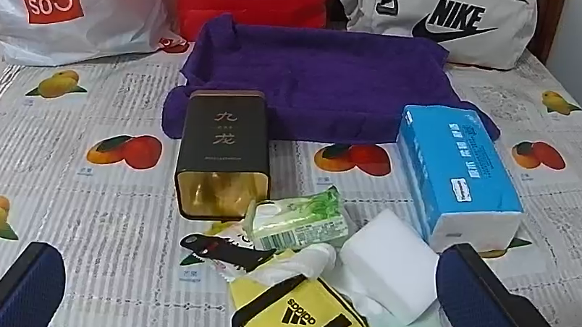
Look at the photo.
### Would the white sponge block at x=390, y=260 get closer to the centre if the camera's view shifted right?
yes

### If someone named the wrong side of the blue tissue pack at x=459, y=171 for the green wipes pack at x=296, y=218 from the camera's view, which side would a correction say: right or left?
left

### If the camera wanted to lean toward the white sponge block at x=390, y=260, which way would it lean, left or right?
right

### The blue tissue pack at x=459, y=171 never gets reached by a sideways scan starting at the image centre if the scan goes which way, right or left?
left

